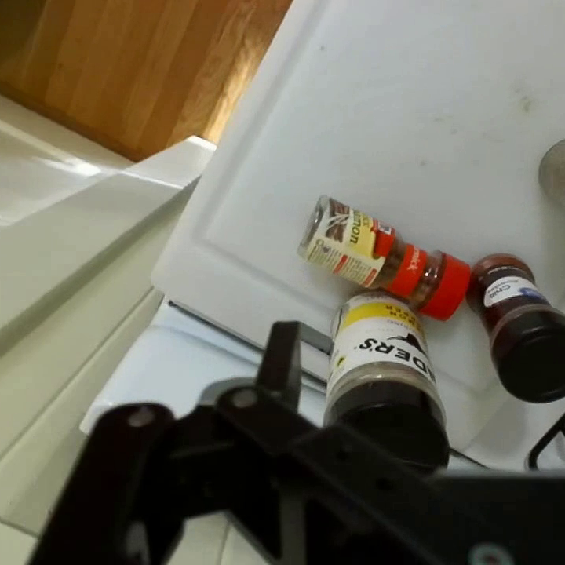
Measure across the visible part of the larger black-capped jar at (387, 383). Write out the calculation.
Physical size ~ 6.2 cm
Opposite edges: (326, 394), (434, 375)
Size in pixels = sqrt((434 - 326)**2 + (394 - 375)**2) = 110 px
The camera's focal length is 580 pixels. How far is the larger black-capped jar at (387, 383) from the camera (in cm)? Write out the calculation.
Depth = focal length * physical size / size in pixels = 580 * 6.2 / 110 = 32.7 cm
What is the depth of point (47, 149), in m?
1.099
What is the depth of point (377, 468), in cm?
8.9
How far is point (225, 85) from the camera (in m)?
1.276
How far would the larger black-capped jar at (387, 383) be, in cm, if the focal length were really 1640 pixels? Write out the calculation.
Depth = focal length * physical size / size in pixels = 1640 * 6.2 / 110 = 92.4 cm
